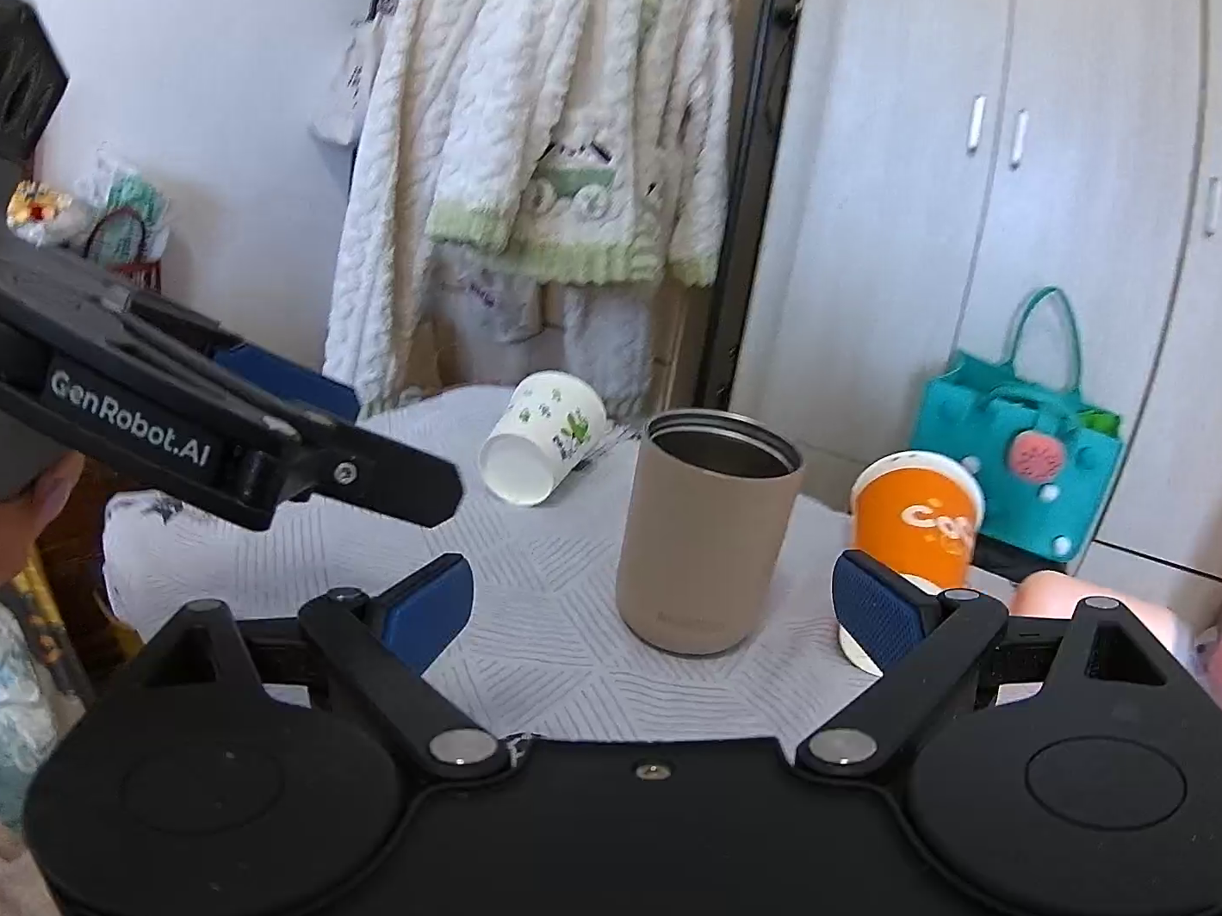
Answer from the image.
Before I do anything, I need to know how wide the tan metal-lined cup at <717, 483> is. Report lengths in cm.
approximately 7 cm

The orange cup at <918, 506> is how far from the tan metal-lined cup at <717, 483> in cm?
approximately 15 cm

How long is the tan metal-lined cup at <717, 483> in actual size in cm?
approximately 12 cm

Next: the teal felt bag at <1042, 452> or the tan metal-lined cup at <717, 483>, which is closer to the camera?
the tan metal-lined cup

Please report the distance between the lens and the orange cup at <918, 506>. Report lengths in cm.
approximately 34 cm

